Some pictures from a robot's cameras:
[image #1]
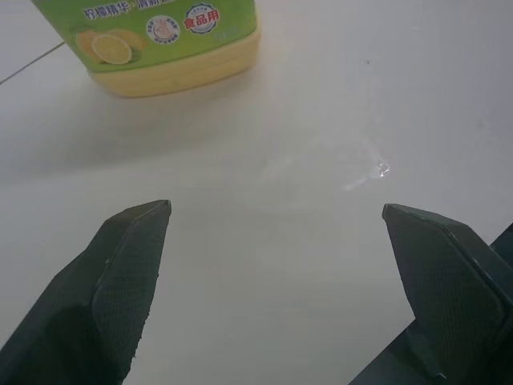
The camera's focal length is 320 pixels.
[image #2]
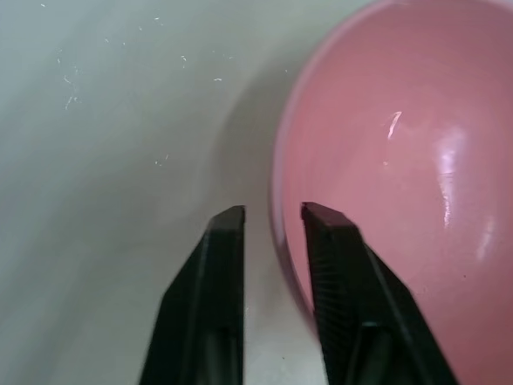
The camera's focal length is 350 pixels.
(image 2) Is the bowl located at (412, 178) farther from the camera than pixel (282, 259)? Yes.
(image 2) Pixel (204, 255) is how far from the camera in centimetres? 7.0 centimetres.
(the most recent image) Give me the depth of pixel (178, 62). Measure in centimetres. 15.6 centimetres.
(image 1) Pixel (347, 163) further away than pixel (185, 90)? No.
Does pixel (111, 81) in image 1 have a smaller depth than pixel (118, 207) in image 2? No.
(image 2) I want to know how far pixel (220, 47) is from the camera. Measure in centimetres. 16.0 centimetres.
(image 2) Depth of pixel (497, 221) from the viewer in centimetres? 14.4 centimetres.
